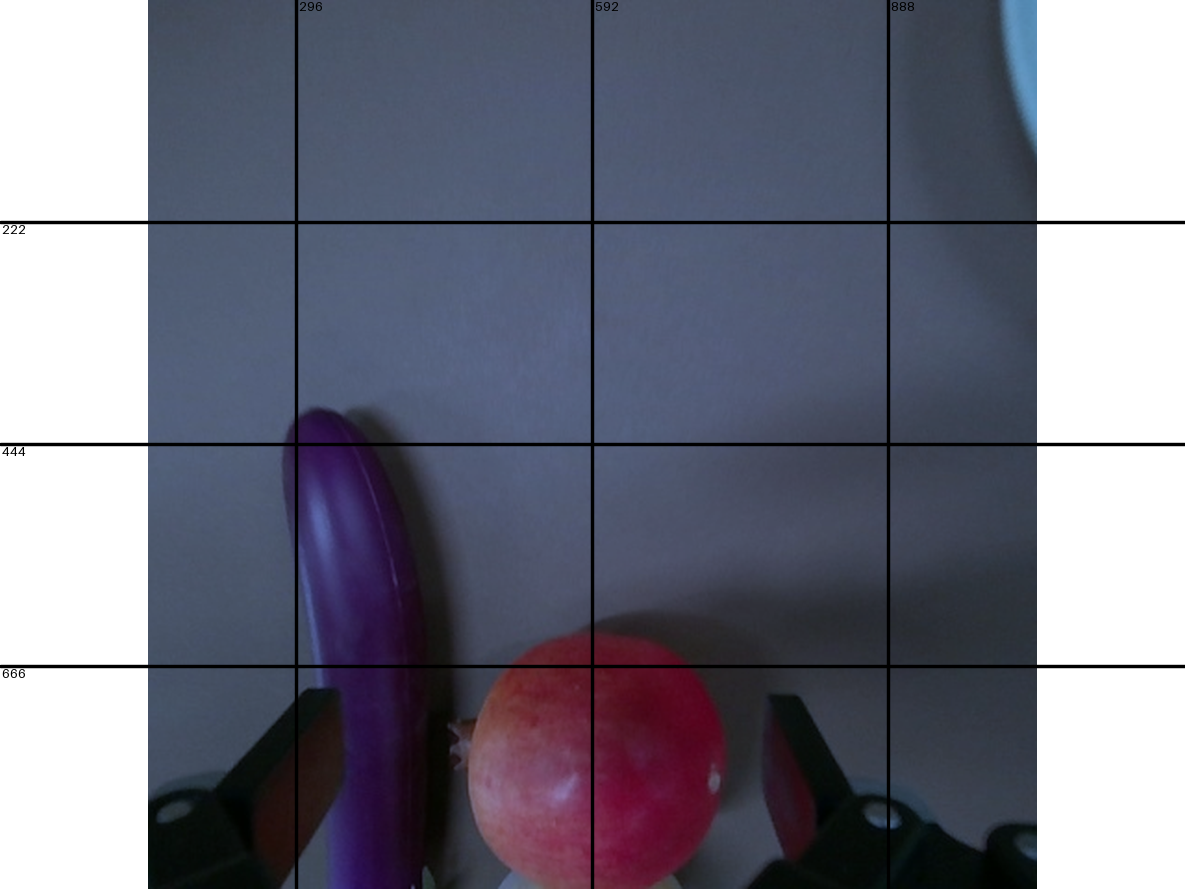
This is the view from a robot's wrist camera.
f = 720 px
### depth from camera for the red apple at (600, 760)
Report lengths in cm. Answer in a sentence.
The z-distance from the camera to the red apple at (600, 760) is 19.9cm.

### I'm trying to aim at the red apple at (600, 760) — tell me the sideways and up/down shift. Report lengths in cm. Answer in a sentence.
Aiming the tool tip at the red apple at (600, 760) without moving forward requires 1.0cm right and 3.1cm down.

